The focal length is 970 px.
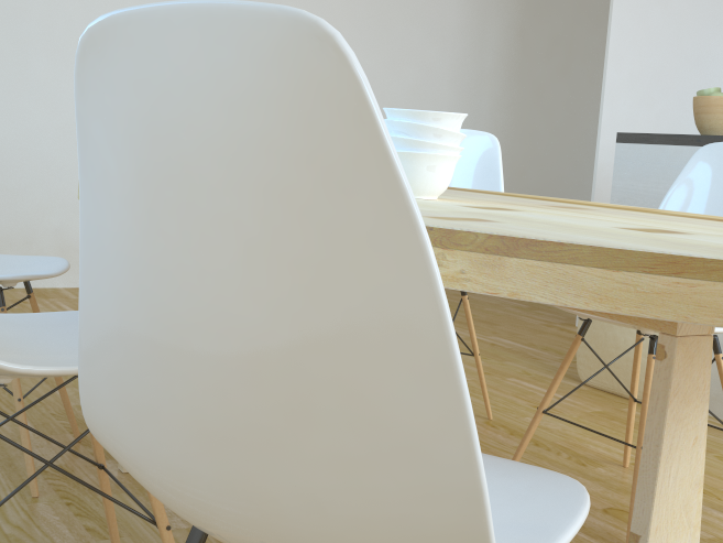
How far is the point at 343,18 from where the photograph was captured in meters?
5.56

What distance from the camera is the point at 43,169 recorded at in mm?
4753

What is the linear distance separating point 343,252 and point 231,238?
0.29 feet

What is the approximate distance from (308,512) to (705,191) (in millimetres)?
2052

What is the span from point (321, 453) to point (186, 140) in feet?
0.84

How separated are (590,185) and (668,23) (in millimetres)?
1894

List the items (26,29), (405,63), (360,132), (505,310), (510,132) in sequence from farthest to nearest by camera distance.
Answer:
1. (510,132)
2. (405,63)
3. (505,310)
4. (26,29)
5. (360,132)

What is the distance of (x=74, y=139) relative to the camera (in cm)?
481

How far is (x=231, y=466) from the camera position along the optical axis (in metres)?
0.79

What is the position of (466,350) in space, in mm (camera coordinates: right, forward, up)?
(440, 4171, -333)

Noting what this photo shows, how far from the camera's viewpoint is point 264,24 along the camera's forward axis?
65cm

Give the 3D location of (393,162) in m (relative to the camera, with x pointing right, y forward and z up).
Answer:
(0.02, 0.65, 0.07)

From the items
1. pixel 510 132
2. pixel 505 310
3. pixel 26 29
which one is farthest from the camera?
pixel 510 132

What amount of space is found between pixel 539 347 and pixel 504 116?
235cm

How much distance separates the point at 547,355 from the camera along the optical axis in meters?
4.23

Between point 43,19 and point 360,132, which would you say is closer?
point 360,132

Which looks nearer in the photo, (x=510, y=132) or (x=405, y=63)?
(x=405, y=63)

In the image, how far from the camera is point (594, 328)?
3.65 meters

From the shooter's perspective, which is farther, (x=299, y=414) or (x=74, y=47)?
(x=74, y=47)

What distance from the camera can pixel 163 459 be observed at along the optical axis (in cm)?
85

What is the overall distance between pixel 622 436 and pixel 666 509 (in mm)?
1703

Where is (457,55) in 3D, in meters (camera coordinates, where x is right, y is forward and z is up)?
(0.60, 6.05, 1.34)

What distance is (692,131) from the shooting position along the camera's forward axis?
17.3 ft
